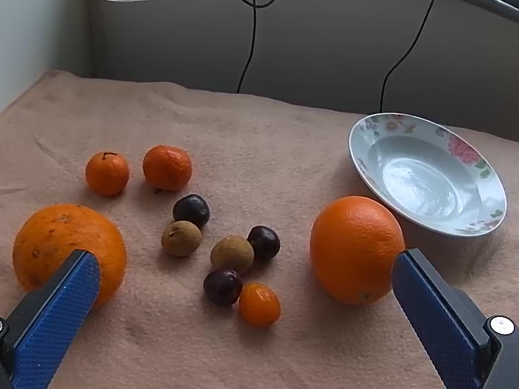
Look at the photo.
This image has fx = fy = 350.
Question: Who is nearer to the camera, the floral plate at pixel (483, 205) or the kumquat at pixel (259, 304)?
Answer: Looks like the kumquat.

